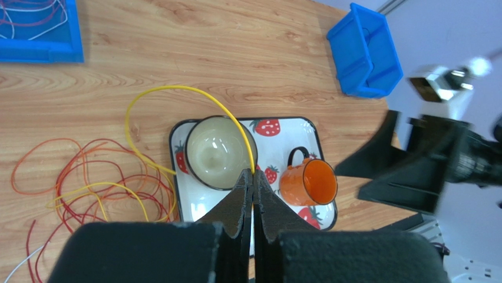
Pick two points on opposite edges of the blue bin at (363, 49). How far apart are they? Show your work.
Physical size ≈ 18.2 cm
Edge pixels: (334, 60), (392, 42)
Size in pixels = sqrt((392 - 334)^2 + (60 - 42)^2) = 61 px
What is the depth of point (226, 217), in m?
0.080
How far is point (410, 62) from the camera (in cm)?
84.4
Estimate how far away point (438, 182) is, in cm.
26.5
